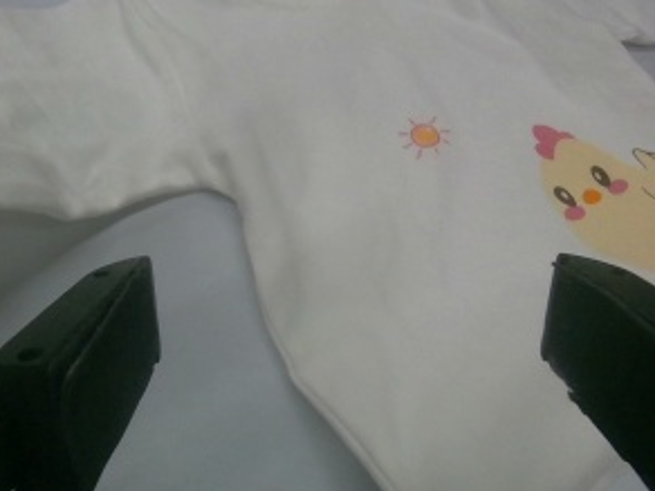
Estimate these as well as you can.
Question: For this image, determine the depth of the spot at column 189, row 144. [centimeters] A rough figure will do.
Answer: 22 centimeters

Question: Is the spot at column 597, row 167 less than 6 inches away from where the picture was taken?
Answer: no

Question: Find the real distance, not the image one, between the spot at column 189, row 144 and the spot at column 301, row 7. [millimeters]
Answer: 122 millimeters

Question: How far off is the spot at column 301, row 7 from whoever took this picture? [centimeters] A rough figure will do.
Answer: 28 centimeters

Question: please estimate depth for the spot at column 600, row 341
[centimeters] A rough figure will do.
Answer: 8 centimeters

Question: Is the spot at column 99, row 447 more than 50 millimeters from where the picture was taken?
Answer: yes

